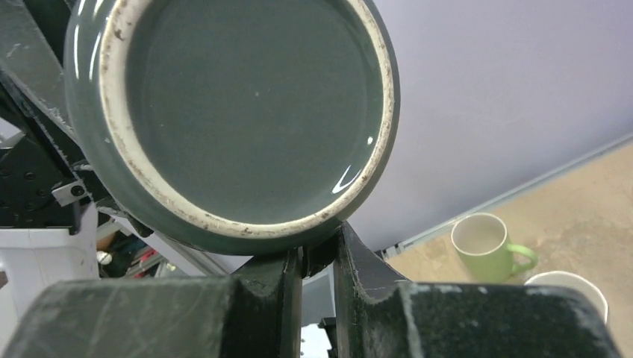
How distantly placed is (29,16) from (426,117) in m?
0.555

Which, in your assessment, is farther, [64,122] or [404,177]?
[404,177]

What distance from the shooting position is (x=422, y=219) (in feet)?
2.361

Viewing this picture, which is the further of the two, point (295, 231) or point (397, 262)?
point (397, 262)

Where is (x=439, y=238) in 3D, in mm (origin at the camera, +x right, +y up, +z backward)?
(236, -111, -653)

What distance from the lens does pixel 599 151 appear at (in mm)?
623

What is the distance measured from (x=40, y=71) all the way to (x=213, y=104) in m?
0.096

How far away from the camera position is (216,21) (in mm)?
92

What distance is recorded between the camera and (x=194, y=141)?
93mm

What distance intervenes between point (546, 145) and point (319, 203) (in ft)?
2.322

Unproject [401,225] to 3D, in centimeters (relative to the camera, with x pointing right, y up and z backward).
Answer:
(17.5, -9.4, -72.4)

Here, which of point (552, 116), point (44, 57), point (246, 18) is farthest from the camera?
point (552, 116)

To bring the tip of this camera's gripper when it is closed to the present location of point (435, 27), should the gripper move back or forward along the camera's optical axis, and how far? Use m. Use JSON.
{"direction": "forward", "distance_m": 0.358}

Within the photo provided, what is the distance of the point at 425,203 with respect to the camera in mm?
696

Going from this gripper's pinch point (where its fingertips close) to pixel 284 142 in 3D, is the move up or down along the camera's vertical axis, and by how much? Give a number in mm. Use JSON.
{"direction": "up", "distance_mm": 39}

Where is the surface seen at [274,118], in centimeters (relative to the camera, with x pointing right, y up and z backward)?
(-1.5, 2.0, -9.9)

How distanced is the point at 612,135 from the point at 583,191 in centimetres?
18.0

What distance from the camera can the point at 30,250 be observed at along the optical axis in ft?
0.793

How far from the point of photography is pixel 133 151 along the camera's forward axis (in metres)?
0.082

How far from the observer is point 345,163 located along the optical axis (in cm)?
10.5

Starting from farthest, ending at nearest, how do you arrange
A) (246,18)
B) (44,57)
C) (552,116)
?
1. (552,116)
2. (44,57)
3. (246,18)

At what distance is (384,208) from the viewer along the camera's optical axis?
2.276ft

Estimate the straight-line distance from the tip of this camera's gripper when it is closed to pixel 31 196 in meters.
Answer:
0.213

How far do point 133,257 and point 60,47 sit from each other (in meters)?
1.579

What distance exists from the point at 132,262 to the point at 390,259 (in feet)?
4.201

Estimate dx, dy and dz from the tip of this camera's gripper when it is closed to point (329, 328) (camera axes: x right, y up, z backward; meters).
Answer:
(0.012, -0.178, -0.307)
